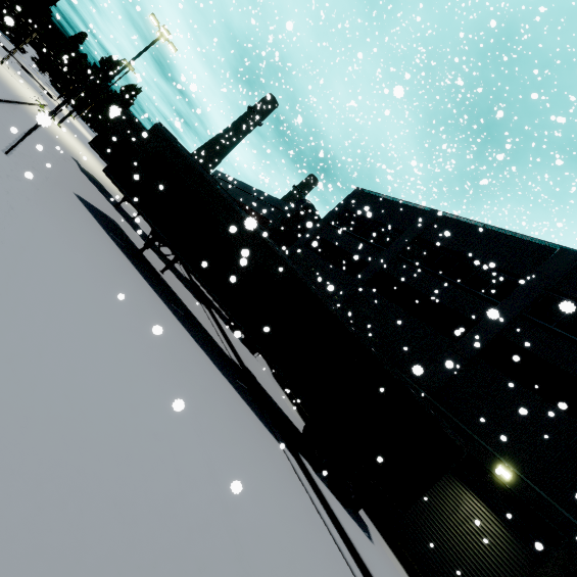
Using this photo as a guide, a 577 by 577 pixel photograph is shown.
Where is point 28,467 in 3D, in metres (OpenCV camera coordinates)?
(-2.32, 1.59, 2.75)

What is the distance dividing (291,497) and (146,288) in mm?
7462

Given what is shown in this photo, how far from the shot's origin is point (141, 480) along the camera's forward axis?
3.77 meters

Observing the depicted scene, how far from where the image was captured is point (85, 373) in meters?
4.44

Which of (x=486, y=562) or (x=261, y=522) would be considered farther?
(x=486, y=562)

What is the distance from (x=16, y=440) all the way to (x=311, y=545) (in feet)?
19.4

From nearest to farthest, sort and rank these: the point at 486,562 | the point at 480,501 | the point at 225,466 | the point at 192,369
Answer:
the point at 225,466
the point at 192,369
the point at 486,562
the point at 480,501

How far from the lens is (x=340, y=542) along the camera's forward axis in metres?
7.61

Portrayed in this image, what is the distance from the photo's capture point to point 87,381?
14.3 feet

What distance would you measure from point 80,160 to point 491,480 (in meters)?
26.0

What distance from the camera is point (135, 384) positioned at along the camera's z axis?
533 centimetres

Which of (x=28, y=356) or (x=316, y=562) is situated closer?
(x=28, y=356)

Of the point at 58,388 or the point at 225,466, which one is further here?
the point at 225,466

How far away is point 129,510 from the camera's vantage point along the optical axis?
10.8ft

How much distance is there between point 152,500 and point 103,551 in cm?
94

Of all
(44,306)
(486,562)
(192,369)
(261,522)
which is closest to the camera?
(44,306)

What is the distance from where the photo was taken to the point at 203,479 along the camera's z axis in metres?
4.91

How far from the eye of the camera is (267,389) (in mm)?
13133

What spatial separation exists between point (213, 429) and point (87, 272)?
4.56m

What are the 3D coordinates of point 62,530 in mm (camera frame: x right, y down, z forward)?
(-1895, 2031, 2582)

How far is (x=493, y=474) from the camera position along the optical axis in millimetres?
12419

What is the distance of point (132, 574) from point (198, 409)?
3.99m

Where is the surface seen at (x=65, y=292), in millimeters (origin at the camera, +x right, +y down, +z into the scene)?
(-4037, 86, 5750)
